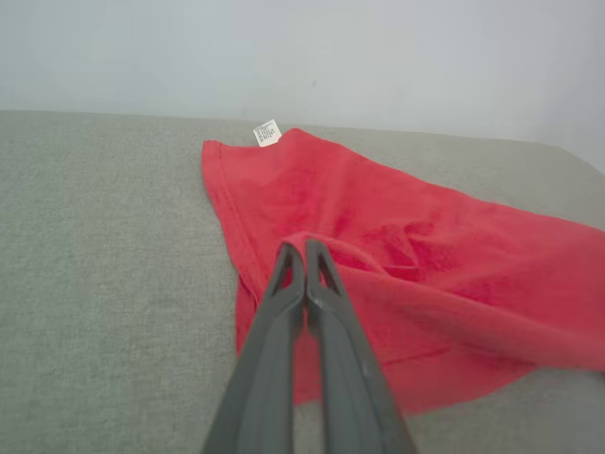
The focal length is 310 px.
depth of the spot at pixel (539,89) It's about 67.3 cm away.
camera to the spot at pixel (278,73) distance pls Looks like 52.3 cm.
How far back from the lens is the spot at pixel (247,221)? Its depth is about 23.8 cm.
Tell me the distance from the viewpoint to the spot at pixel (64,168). Somewhere near 25.1 cm.
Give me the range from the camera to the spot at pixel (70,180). Close to 24.2 cm.
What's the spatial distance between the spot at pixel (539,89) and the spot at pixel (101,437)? Looks like 91.0 cm.
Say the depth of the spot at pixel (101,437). Looks like 13.5 cm.
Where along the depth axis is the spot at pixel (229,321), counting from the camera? Roughly 18.4 cm from the viewpoint.
